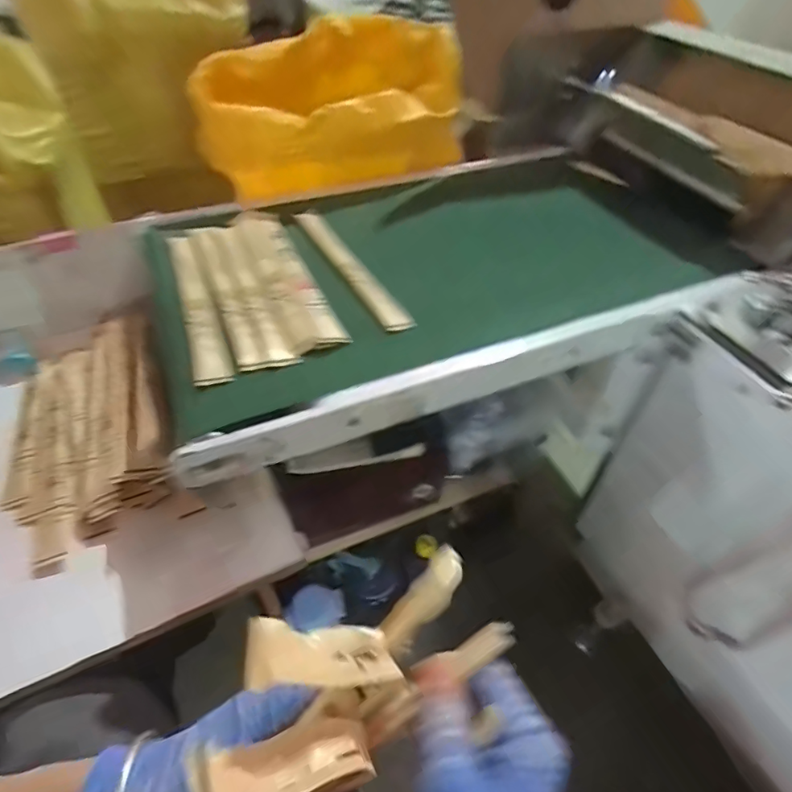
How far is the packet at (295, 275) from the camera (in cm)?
60.5
